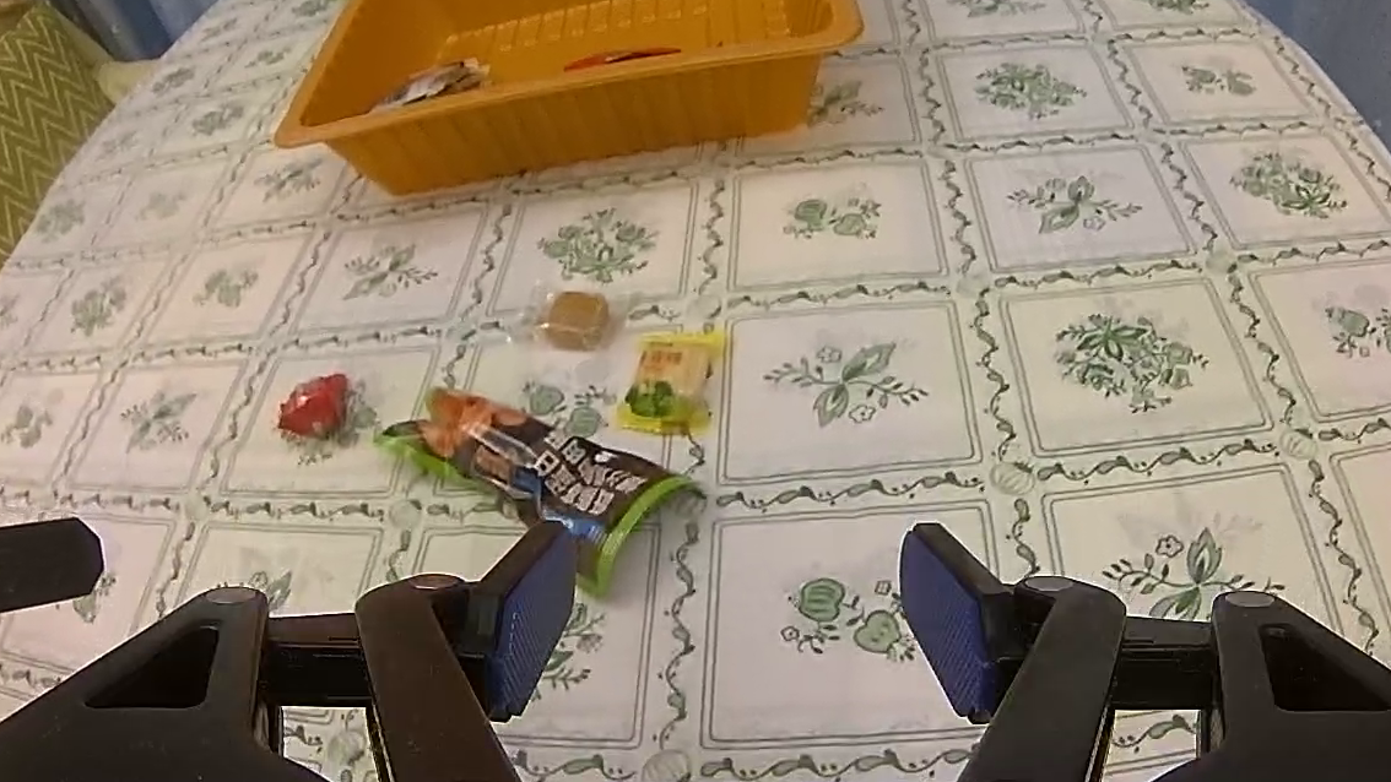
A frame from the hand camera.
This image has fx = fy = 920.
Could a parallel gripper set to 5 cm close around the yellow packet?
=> yes
